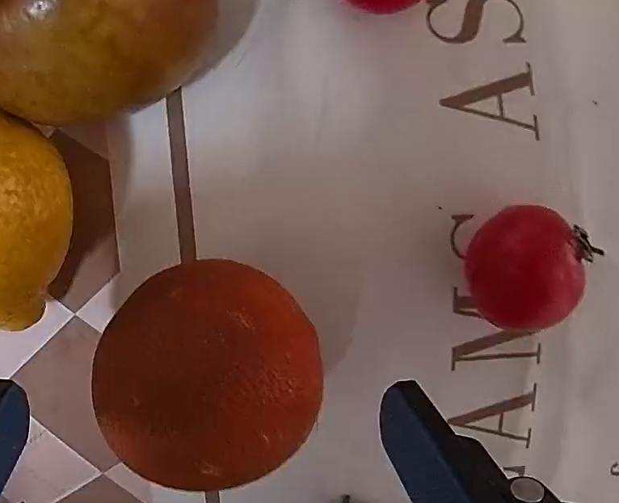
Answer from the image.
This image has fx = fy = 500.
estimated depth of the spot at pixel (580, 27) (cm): 11.9
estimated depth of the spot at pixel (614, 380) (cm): 13.2
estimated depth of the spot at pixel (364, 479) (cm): 14.3
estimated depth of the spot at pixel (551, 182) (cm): 12.7
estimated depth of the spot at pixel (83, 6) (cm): 7.9
